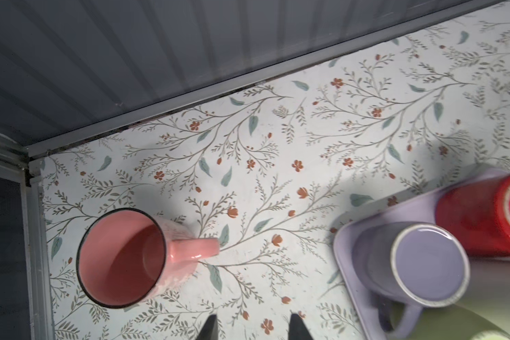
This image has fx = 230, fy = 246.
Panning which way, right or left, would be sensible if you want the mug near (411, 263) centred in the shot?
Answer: Right.
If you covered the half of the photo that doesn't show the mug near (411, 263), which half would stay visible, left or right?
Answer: Right.
